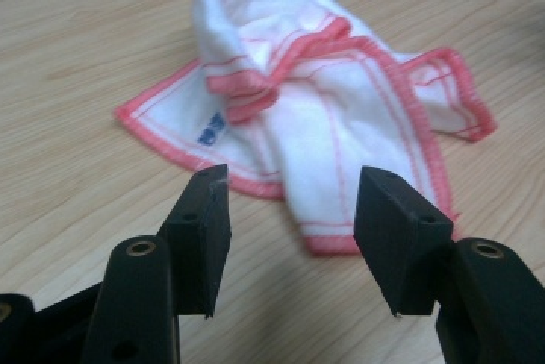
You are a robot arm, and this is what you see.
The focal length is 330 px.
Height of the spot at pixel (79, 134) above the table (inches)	0
